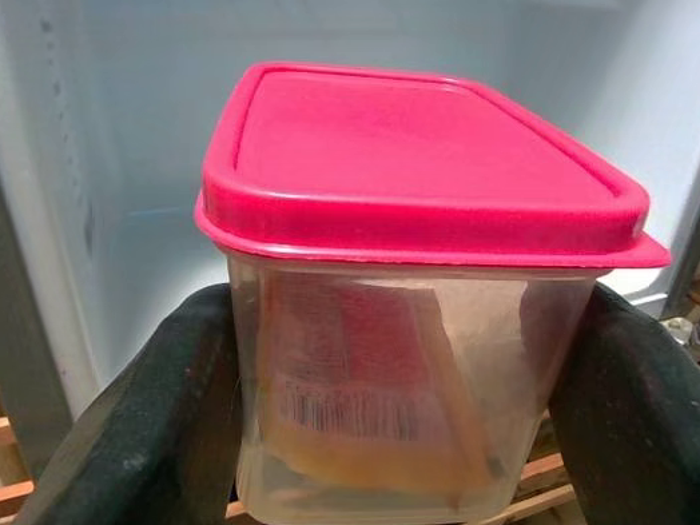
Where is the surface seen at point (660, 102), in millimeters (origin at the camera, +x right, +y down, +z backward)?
(194, -100, -330)

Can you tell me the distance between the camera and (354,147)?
88 millimetres

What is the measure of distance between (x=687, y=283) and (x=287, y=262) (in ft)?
1.186

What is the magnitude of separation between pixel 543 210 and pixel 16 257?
18.3cm

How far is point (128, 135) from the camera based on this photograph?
0.364m

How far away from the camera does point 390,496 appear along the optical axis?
0.330 ft

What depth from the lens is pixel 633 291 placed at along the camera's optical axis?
13.49 inches

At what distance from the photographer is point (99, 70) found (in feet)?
1.067

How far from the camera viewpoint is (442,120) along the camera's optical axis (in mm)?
112

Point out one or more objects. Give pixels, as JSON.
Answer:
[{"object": "container", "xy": [416, 302]}]

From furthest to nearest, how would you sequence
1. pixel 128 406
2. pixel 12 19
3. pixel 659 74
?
pixel 659 74, pixel 12 19, pixel 128 406

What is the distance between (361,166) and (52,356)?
7.21 inches

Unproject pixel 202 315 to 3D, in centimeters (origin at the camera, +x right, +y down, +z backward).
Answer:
(-2.2, 0.8, -8.2)

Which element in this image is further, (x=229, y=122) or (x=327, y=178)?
(x=229, y=122)

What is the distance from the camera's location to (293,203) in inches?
2.52

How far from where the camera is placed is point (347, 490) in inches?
3.94

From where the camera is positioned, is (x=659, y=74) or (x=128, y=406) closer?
(x=128, y=406)

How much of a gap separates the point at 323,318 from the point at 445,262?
2.0 centimetres
